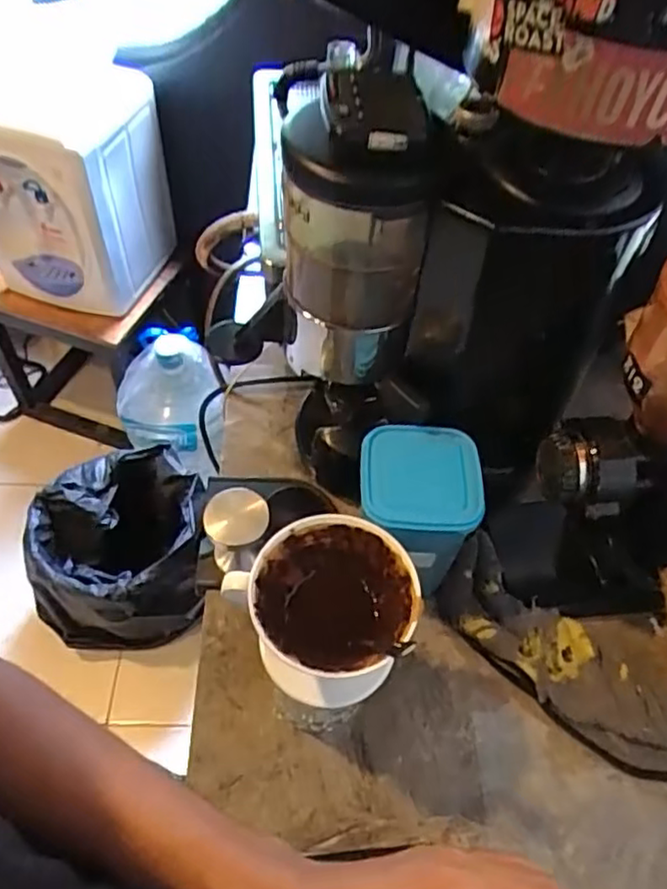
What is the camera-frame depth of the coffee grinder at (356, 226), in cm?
51.8
